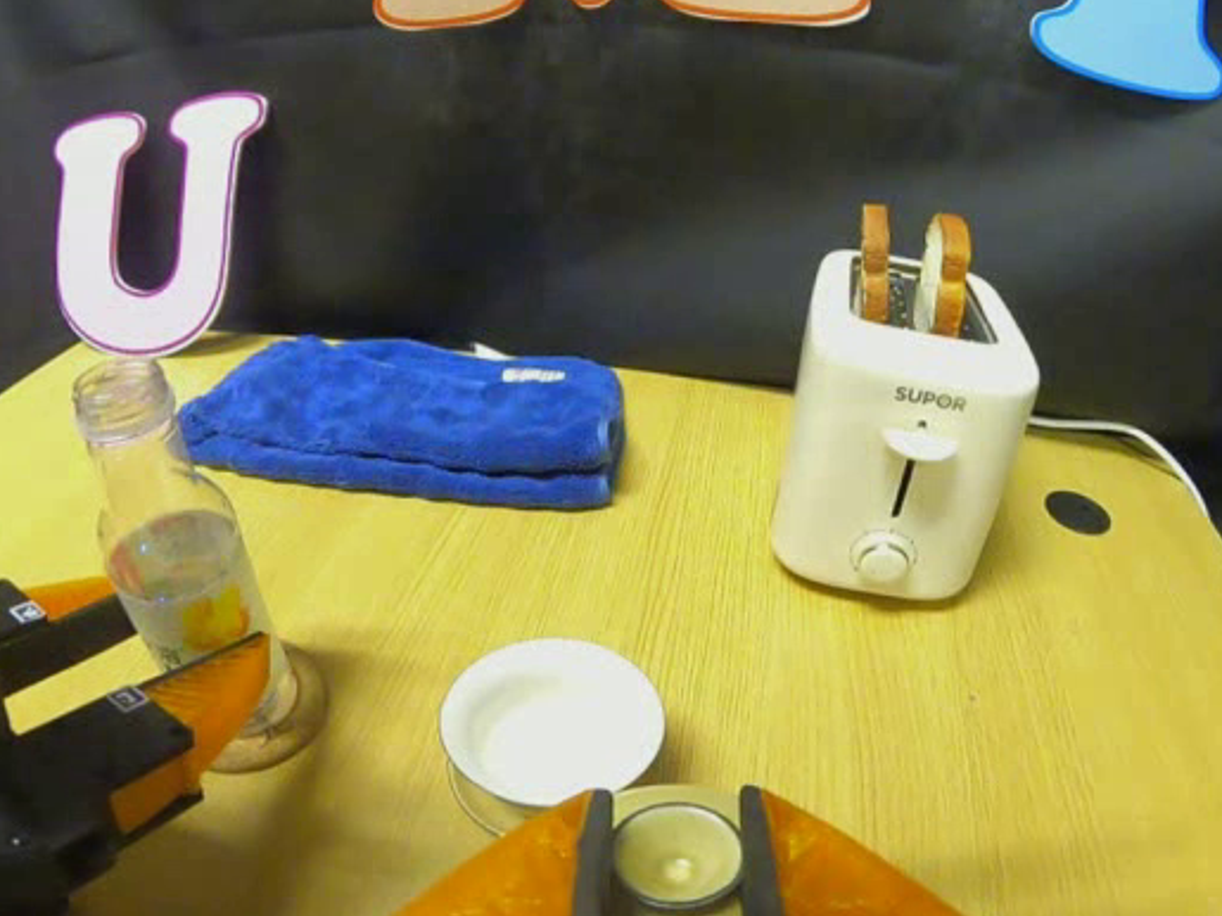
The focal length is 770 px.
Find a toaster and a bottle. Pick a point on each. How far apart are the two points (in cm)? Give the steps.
Toaster: at (914, 404), depth ≈ 36.7 cm
Bottle: at (164, 523), depth ≈ 23.7 cm
Gap in the image plane ≈ 31.3 cm
Depth gap = 36.7 - 23.7 = 13.0 cm
Distance = √(gap in the image plane² + depth gap²) = √(31.3² + 13.0²) = 33.9 cm
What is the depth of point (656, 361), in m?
0.69
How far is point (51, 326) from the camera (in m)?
0.64
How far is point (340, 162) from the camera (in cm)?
58.7
